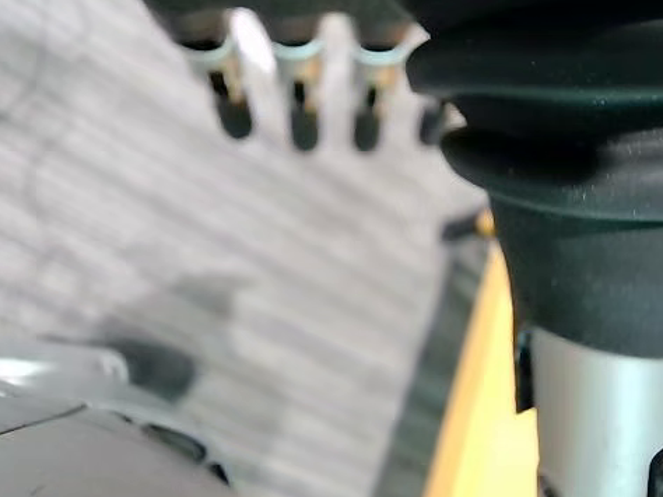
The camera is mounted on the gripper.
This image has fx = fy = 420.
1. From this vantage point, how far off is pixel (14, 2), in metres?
Roughly 0.519 metres.
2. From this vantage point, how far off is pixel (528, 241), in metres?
Roughly 0.066 metres.
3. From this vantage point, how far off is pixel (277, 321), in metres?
Roughly 0.627 metres.
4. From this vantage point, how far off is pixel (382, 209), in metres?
Roughly 0.758 metres.
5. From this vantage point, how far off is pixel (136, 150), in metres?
Roughly 0.566 metres.
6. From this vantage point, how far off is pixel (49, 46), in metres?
Roughly 0.531 metres.
